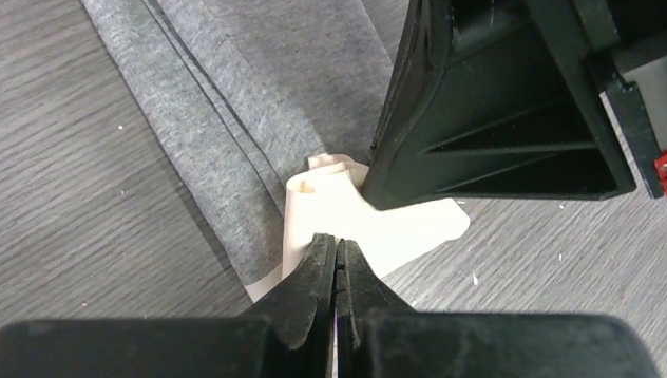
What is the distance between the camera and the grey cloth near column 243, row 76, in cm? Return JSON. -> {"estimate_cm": 15.4}
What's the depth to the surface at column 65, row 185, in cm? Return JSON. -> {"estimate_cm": 14.0}
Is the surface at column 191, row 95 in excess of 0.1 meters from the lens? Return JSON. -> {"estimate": true}
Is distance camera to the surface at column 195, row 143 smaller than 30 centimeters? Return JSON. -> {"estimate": true}
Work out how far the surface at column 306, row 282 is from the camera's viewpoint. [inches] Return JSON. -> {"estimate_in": 4.1}
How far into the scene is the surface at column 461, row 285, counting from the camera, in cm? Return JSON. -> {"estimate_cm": 18.6}
